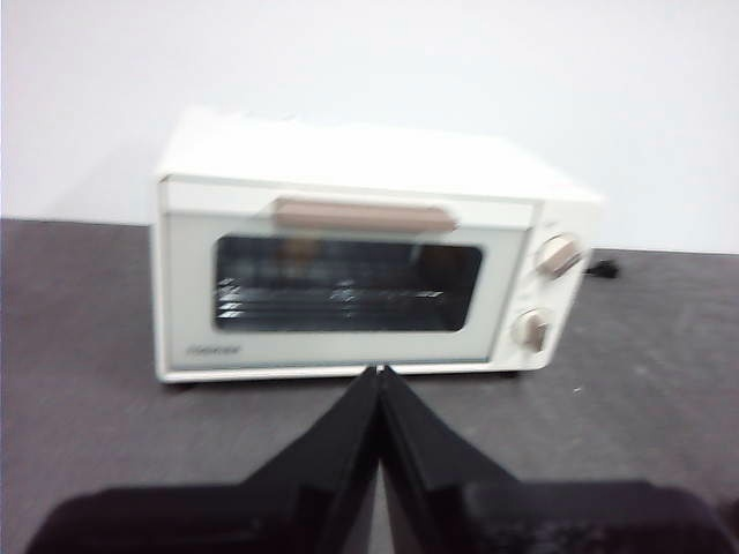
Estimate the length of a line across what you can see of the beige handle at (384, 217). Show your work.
True size ≈ 13.0 cm
Opposite edges: (274, 211), (455, 222)
Size in pixels = √((455 - 274)² + (222 - 211)²) = 181 px
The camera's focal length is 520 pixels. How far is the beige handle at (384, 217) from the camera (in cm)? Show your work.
Distance = focal length × true size / size in pixels = 520 × 13.0 / 181 = 37.3 cm
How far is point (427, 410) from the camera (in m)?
0.102
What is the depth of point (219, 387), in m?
0.475
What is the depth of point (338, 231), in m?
0.400
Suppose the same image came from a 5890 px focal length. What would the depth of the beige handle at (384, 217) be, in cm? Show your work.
Distance = focal length × true size / size in pixels = 5890 × 13.0 / 181 = 423.0 cm
